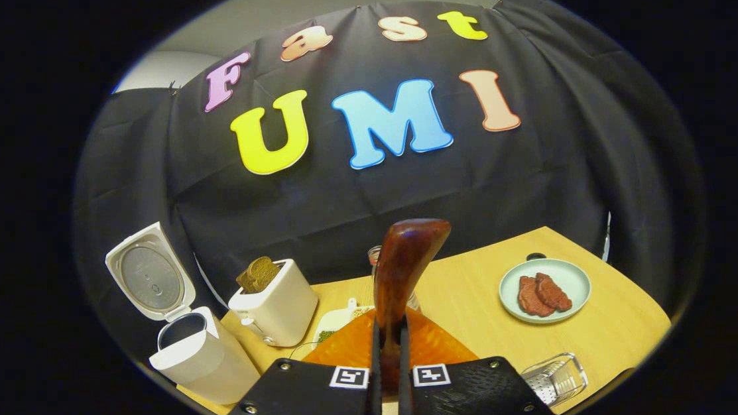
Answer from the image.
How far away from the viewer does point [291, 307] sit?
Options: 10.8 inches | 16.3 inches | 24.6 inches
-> 16.3 inches
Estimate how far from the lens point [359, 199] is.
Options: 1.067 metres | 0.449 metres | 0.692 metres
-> 0.692 metres
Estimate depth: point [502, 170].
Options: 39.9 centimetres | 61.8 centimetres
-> 61.8 centimetres
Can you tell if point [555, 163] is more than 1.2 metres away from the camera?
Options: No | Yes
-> No
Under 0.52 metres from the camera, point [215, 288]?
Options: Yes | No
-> No
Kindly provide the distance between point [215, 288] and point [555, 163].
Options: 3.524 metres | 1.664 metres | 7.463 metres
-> 1.664 metres
